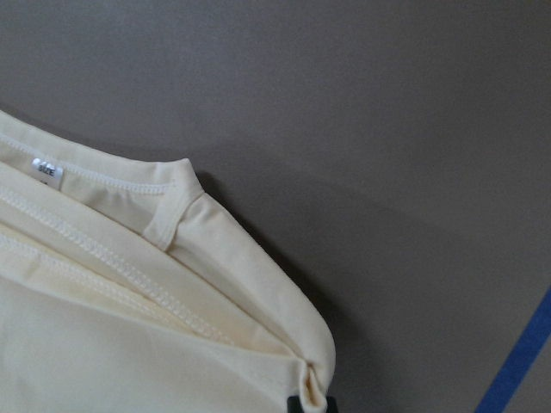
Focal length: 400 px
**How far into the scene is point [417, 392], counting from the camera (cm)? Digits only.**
19.0

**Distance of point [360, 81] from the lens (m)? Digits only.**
0.186

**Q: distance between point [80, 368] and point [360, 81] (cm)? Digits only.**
20.5

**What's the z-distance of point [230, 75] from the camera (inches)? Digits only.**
7.8

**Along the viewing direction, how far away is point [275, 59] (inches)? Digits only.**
7.6

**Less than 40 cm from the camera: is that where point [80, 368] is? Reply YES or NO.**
YES

